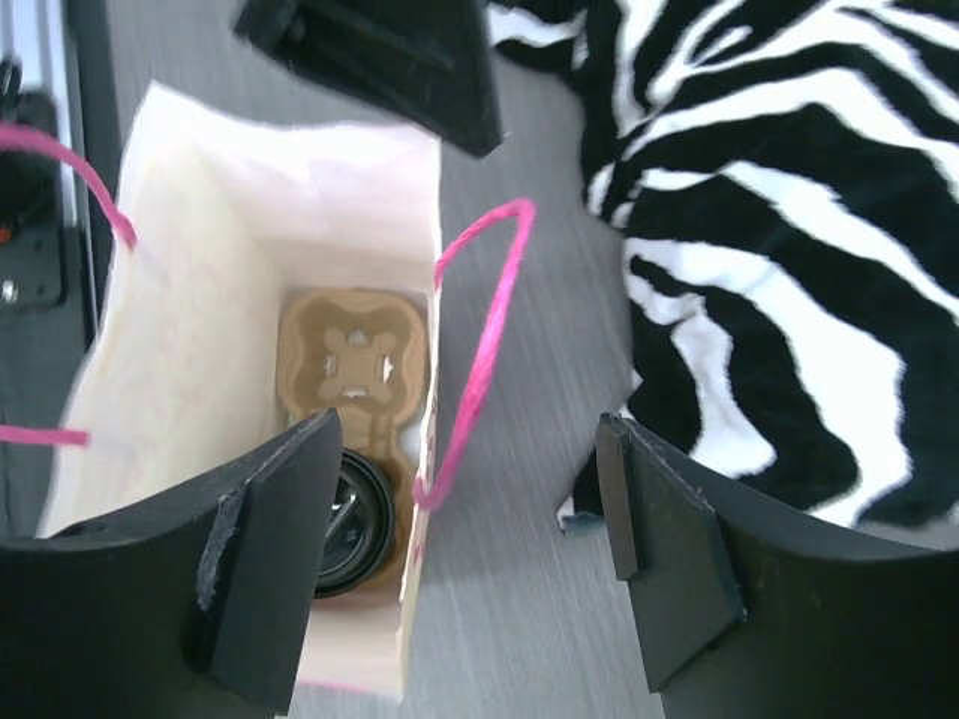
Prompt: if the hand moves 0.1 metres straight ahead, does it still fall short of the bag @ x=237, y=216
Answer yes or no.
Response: yes

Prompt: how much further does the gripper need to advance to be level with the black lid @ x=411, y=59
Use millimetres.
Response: 92 millimetres

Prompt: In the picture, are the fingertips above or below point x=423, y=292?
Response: below

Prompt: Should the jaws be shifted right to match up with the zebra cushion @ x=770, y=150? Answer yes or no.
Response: yes

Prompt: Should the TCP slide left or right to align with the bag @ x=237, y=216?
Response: left

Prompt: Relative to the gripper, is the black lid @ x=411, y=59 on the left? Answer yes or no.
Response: yes

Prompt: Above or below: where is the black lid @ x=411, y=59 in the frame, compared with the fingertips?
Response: above

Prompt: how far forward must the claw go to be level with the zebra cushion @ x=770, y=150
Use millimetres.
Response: 259 millimetres

